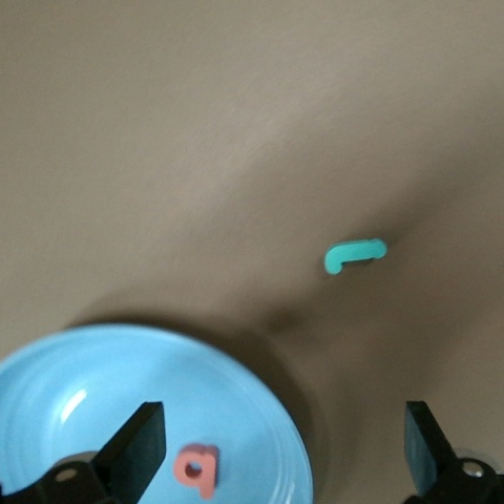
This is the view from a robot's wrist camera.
Query: Relative to the gripper, is the blue plate located at <37, 368> on the left? Return a boolean.
Result: True
Query: how much further does the gripper need to advance to be level with the blue plate located at <37, 368>
Report lengths in cm. Digits only.
Result: 5.2
